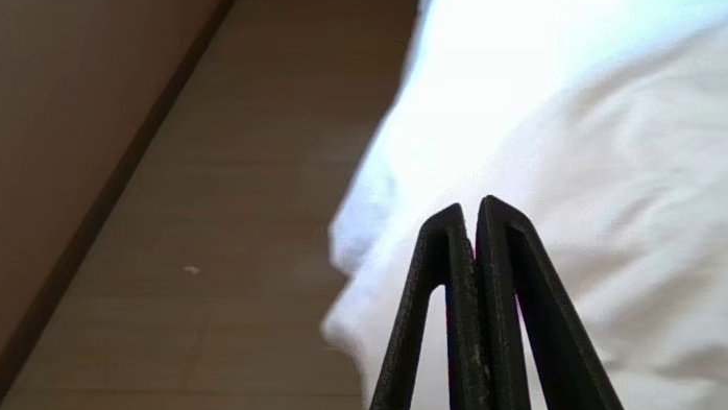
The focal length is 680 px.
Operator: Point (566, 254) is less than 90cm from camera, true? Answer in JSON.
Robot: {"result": true}
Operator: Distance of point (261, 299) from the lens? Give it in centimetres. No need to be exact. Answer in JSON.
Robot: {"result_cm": 116}
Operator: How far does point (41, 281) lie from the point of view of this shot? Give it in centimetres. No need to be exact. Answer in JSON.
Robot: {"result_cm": 117}
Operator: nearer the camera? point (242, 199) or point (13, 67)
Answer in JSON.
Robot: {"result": "point (13, 67)"}
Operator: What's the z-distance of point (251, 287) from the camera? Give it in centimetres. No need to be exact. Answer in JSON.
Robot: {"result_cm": 118}
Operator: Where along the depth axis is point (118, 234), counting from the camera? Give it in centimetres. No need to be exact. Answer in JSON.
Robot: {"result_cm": 132}
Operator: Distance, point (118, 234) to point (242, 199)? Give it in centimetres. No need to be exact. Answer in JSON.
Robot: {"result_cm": 24}
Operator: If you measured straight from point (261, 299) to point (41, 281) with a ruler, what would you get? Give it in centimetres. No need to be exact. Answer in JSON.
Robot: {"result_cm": 36}
